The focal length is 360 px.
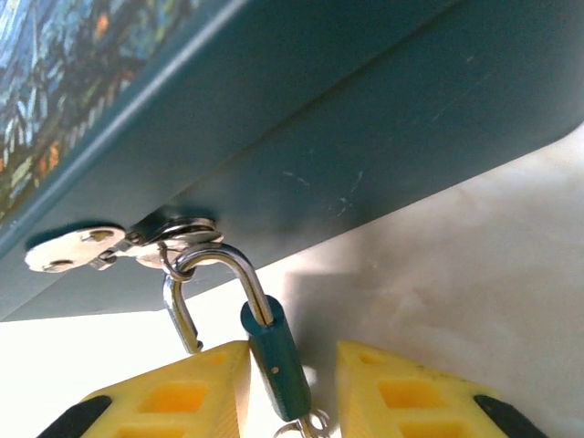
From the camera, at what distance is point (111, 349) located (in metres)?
0.176

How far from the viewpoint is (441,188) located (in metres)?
0.087

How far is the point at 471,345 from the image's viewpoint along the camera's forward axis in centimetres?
8.0

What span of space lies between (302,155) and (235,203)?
0.063ft

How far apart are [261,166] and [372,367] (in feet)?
0.157

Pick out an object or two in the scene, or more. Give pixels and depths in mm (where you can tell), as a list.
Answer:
- padlock (276, 365): 87 mm
- small silvery ring (310, 425)
- metal hasp (169, 228): 73 mm

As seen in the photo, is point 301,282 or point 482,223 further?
point 301,282

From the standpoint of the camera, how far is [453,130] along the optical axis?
0.064m

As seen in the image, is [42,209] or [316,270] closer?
[42,209]

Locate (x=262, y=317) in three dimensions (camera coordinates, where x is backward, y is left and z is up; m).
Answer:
(-0.085, 0.007, -0.022)

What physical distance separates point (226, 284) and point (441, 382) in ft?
0.276

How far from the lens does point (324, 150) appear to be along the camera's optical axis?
2.38 inches

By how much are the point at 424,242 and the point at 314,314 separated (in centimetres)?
3.9

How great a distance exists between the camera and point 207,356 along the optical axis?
0.265ft

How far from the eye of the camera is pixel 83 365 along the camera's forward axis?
192 mm

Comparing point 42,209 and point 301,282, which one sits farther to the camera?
point 301,282

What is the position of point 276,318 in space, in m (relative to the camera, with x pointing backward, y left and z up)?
(-0.087, 0.004, -0.023)

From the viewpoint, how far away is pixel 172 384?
0.233 feet
